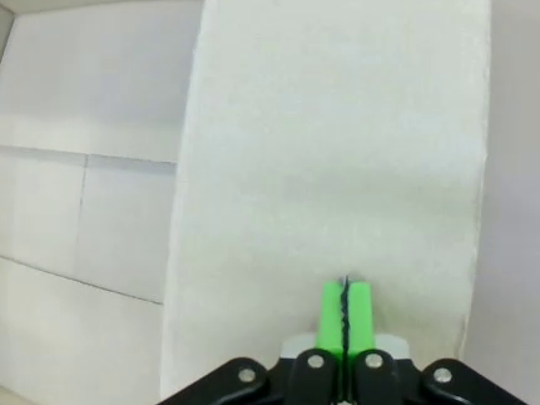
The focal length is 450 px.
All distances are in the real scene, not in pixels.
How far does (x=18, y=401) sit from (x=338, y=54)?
377mm

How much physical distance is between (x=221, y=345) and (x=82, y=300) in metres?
0.18

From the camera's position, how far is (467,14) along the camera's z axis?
0.16m

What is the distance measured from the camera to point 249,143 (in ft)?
0.61

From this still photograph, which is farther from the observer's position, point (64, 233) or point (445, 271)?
point (64, 233)

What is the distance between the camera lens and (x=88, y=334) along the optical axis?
12.50 inches

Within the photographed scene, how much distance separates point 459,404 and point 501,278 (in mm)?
197

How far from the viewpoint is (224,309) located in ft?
0.61

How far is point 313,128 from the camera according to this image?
0.18m

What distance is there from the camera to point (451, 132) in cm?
16.1

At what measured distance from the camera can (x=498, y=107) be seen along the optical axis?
0.850ft

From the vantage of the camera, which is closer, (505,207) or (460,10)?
(460,10)

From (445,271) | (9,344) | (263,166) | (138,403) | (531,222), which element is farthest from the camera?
(9,344)

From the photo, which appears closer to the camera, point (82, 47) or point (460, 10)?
point (460, 10)

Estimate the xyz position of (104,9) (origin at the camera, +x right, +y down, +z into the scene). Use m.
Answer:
(-0.138, -0.153, 0.323)

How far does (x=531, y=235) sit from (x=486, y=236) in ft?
0.10

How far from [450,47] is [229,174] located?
0.11m

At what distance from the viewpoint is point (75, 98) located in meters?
0.33

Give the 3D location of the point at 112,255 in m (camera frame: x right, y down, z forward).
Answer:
(-0.117, 0.039, 0.314)

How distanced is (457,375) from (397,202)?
0.08 meters

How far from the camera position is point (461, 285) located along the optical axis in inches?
6.18

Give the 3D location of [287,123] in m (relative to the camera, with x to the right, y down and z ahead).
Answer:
(0.007, -0.032, 0.181)

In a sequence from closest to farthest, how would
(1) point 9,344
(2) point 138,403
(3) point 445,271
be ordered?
(3) point 445,271
(2) point 138,403
(1) point 9,344
